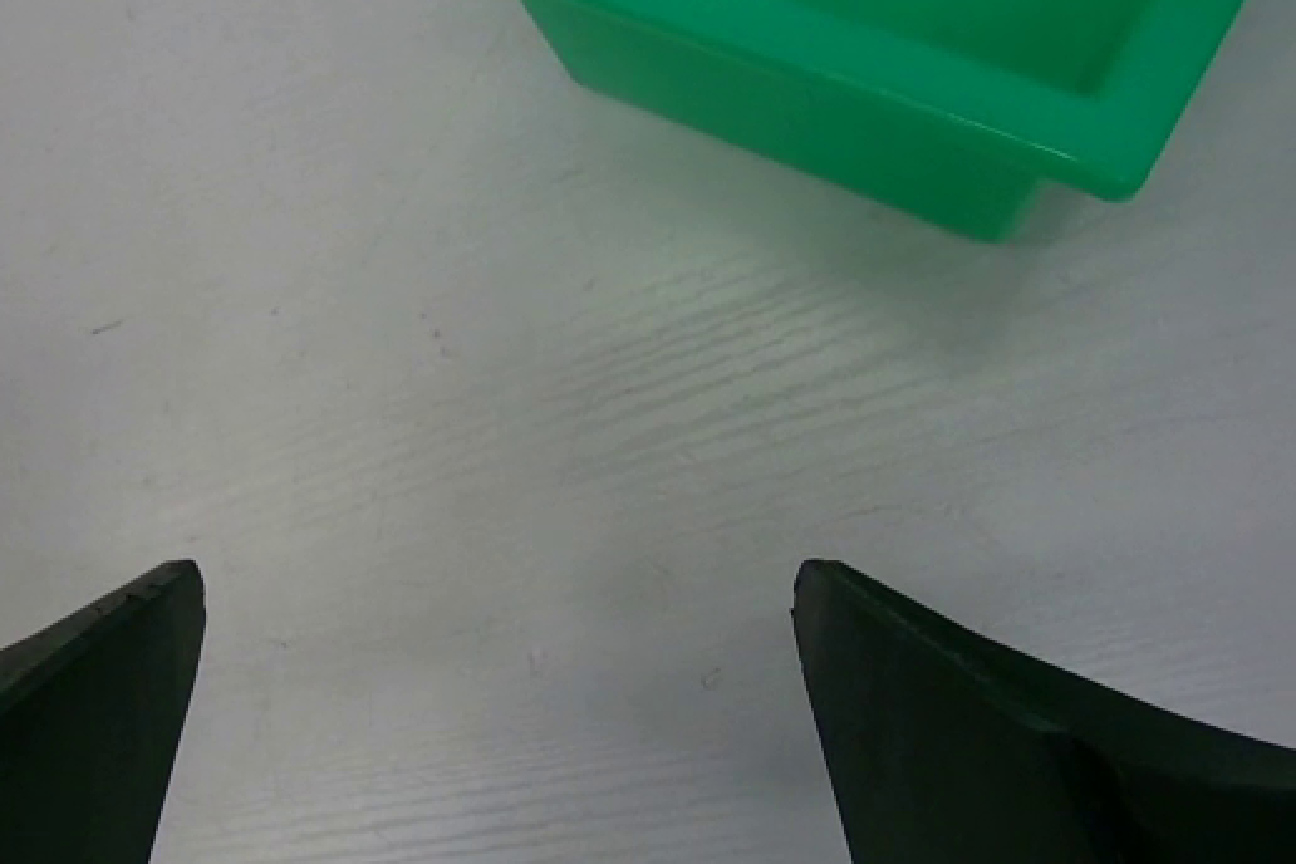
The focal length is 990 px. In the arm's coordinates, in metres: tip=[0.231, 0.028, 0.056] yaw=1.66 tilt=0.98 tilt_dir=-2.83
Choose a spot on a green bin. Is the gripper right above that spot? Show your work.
Green bin: pixel (940, 16)
Spot straight below the gripper: (609, 548)
Gap right in the picture ≈ 0.070 m
Gap up in the picture ≈ 0.107 m
Picture right, in the arm's axes = (cos(yaw), sin(yaw)) = (cos(1.66), sin(1.66)) = (-0.089, 0.996)
Picture up, in the arm's axes = (-sin(yaw), cos(yaw)) = (-0.996, -0.089)
Move = gap right * picture right + gap up * picture up = 0.070 * (-0.089, 0.996) + 0.107 * (-0.996, -0.089) = (-0.113, 0.060) m
Target = tip + move = (0.231, 0.028) + (-0.113, 0.060) = (0.118, 0.088) m
Distance to move = sqrt((-0.113)^2 + 0.060^2) = 0.128 m
Lined up (within 0.02 m)? 0.128 >= 0.02, so no
